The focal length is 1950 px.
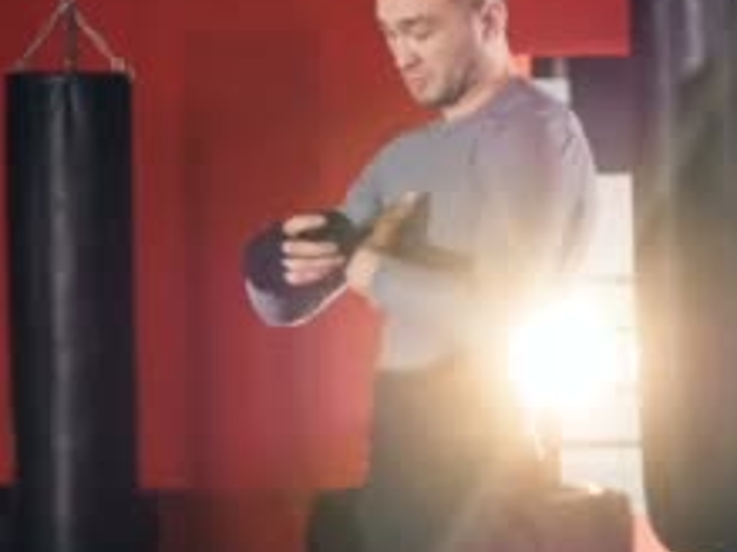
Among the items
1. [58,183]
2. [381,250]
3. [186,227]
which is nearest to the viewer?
[381,250]

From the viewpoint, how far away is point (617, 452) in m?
8.99

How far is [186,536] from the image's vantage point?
6.17m

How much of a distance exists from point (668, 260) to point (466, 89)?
22.3 inches

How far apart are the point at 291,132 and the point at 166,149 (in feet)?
1.26

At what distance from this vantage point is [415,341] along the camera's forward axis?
2.38 meters

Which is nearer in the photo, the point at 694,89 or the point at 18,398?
the point at 694,89

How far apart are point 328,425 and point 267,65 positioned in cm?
113

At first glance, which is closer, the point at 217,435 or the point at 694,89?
the point at 694,89

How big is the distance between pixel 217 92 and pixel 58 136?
124 centimetres

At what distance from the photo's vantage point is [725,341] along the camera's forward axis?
73.2 inches

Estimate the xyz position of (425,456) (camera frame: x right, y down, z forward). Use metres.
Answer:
(0.07, 0.22, 2.36)

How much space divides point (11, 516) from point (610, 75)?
11.9ft

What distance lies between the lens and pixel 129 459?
5092 mm

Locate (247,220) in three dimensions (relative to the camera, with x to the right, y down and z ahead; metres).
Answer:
(-0.37, -0.17, 6.10)

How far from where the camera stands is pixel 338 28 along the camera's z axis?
6098 millimetres

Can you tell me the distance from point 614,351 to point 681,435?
24.0 ft

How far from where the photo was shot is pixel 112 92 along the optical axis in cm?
498

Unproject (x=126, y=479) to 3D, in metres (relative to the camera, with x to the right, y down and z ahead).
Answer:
(-0.62, 0.53, 5.08)

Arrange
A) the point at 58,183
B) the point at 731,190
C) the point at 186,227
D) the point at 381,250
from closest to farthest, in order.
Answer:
1. the point at 731,190
2. the point at 381,250
3. the point at 58,183
4. the point at 186,227

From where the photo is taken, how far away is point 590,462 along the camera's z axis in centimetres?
897

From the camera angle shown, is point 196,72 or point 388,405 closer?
point 388,405

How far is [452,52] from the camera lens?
2.35 m
